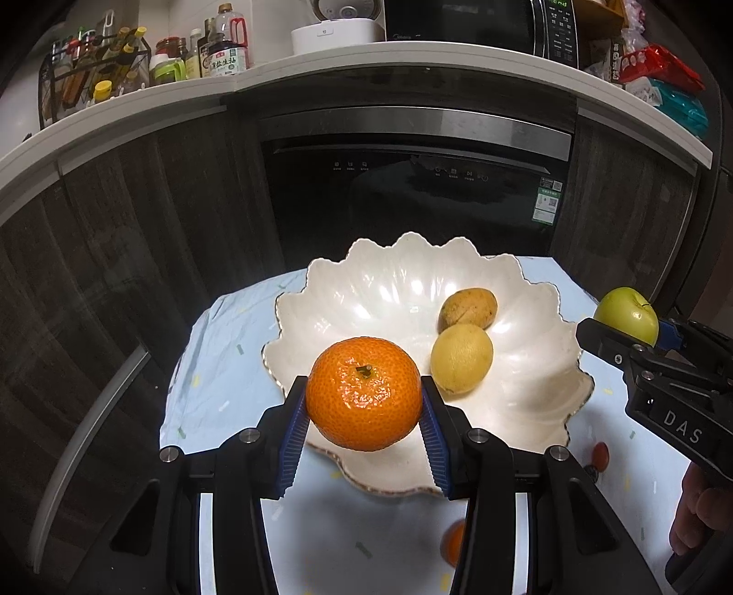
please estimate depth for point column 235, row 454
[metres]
It's roughly 0.063 m from the lens.
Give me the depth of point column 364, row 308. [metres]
That's 0.308 m.
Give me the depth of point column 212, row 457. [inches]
Maybe 2.6 in.
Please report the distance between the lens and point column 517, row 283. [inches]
11.1 in.
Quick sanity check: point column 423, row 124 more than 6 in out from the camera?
yep
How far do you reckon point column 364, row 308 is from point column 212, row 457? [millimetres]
About 250 mm apart.
